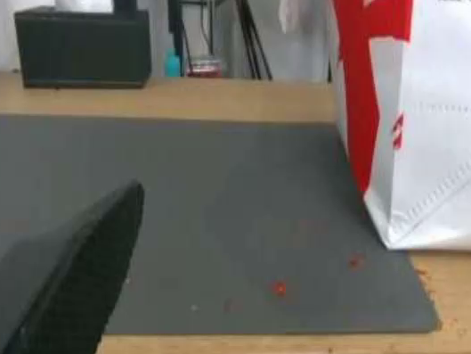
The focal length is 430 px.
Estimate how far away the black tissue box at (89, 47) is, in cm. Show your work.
Real span ≈ 21.3 cm
Endpoints: (17, 46), (149, 48)
Span in the image = √((149 − 17)² + (48 − 46)²) = 132 px
Distance from the camera = focal length × real span ÷ span in the image = 430 × 21.3 ÷ 132 = 69.4 cm
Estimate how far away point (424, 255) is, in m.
0.36
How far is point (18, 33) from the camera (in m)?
0.71
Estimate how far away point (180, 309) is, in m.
0.29
